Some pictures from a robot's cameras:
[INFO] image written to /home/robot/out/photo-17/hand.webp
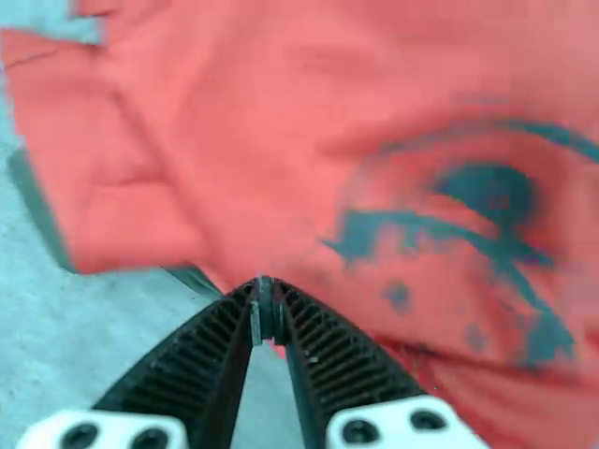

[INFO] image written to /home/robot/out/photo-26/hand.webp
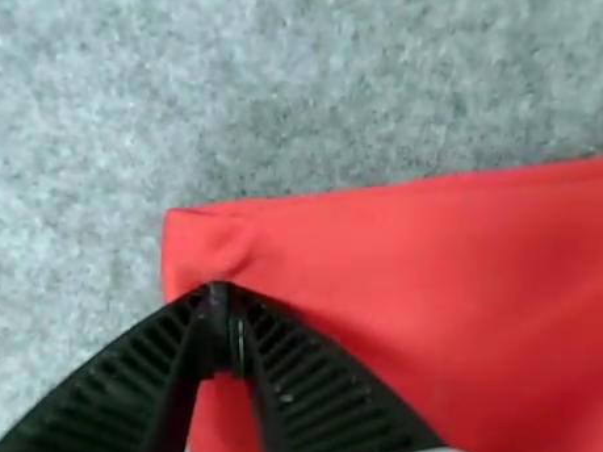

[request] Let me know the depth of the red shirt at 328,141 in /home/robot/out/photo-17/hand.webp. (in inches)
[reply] 6.6 inches
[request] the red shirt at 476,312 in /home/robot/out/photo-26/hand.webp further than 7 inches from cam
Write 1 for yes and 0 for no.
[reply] 0
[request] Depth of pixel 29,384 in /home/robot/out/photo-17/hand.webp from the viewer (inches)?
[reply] 7.2 inches
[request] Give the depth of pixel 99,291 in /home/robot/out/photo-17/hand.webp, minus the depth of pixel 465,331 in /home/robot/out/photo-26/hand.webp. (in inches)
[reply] 2.1 inches
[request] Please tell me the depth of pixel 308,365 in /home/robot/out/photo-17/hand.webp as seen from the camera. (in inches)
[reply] 3.6 inches
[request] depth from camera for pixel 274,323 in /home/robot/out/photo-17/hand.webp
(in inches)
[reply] 4.7 inches
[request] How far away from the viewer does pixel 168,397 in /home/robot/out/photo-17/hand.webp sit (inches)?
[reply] 3.2 inches
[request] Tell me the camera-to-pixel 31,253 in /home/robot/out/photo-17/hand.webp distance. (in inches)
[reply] 7.0 inches
